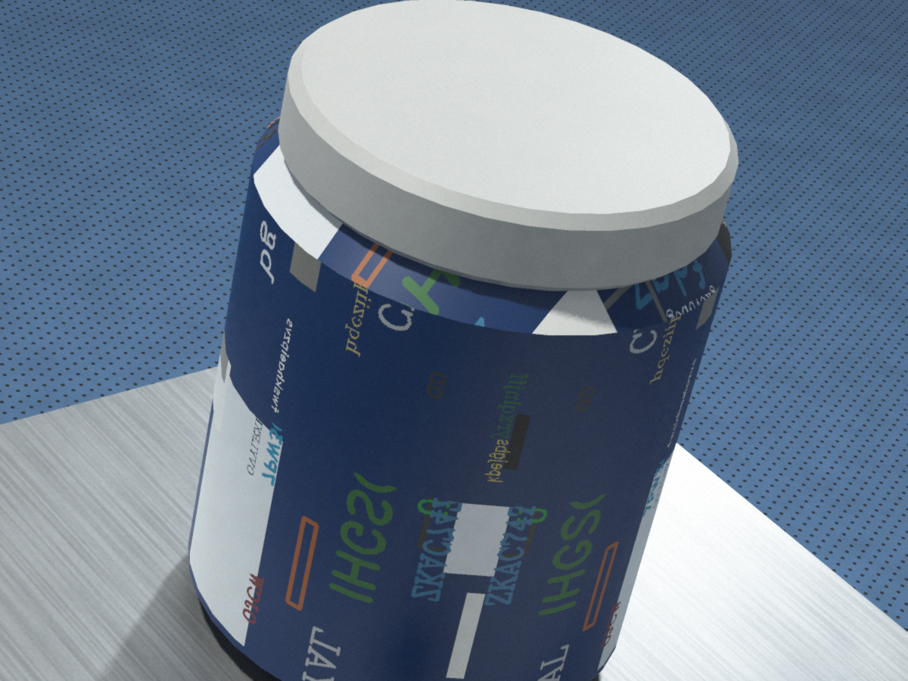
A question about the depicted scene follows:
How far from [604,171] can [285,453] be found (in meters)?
0.07

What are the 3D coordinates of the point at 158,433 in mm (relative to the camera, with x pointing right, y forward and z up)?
(-62, 506, -20)

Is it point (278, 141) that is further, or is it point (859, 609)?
point (859, 609)

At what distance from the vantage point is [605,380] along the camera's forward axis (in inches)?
15.85

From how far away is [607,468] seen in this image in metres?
0.42

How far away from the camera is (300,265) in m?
0.40

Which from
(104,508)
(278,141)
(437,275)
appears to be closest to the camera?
(437,275)

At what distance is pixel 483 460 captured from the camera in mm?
405

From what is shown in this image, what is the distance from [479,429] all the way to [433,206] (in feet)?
0.13

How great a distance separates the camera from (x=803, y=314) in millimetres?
3192

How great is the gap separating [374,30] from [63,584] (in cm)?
12.2

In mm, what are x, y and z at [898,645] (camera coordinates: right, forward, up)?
(91, 494, -63)

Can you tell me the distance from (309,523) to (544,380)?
2.09 inches

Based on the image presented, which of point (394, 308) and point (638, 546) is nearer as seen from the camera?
point (394, 308)

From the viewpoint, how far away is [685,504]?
52.2 cm

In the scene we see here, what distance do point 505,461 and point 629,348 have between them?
1.12 inches

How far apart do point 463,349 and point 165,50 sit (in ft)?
10.29

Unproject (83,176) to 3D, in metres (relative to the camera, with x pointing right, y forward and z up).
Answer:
(-0.482, 3.132, 0.213)

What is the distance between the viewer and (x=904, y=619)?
8.765 ft

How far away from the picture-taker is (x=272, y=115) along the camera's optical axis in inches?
132.70

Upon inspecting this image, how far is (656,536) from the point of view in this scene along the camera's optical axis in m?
0.51

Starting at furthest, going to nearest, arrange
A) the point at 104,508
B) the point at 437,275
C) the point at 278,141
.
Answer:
the point at 104,508 → the point at 278,141 → the point at 437,275
